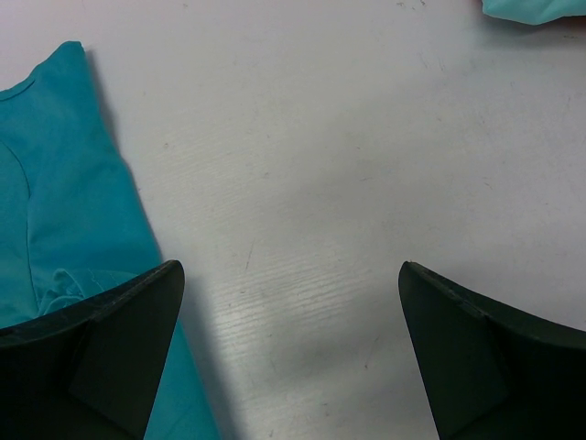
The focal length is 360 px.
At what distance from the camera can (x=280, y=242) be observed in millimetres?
244

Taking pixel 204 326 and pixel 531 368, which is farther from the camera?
pixel 204 326

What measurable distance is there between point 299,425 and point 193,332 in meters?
0.088

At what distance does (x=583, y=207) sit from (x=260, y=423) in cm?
23.9

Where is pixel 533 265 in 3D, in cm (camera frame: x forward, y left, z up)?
(21.7, -14.7, -2.8)

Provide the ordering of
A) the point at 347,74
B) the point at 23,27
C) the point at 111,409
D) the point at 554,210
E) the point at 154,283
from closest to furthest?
the point at 111,409 → the point at 154,283 → the point at 554,210 → the point at 347,74 → the point at 23,27

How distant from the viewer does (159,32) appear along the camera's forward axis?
304 millimetres

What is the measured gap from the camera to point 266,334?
0.757 ft

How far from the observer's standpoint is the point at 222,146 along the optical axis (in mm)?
269

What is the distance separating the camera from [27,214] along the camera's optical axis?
26.7cm

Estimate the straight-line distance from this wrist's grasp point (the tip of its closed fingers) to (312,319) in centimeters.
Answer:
9.3

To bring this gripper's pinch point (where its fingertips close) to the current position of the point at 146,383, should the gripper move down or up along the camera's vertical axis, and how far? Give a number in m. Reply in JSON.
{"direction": "down", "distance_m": 0.034}

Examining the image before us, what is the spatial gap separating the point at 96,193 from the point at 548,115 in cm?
32.1

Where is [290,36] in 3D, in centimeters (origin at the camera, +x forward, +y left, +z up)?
(28.3, 0.0, 14.4)

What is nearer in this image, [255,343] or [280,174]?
[255,343]

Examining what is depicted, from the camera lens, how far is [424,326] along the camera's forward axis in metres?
0.119

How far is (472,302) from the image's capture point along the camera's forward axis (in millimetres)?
94

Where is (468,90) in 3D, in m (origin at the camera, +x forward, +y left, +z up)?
(0.250, -0.124, 0.090)

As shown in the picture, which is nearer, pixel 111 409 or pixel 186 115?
pixel 111 409

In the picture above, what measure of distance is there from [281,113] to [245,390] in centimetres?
19.2

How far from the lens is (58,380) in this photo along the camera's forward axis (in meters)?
0.072

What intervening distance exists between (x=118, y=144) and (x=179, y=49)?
0.305ft

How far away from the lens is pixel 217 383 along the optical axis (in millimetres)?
228

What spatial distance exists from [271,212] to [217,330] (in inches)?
3.40

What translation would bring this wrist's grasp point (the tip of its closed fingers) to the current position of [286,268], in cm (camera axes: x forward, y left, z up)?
(9.0, 0.0, -1.4)

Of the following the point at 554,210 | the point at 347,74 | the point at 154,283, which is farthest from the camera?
the point at 347,74

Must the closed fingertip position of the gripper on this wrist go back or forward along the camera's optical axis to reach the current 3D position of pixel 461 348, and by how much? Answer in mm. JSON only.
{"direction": "back", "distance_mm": 57}
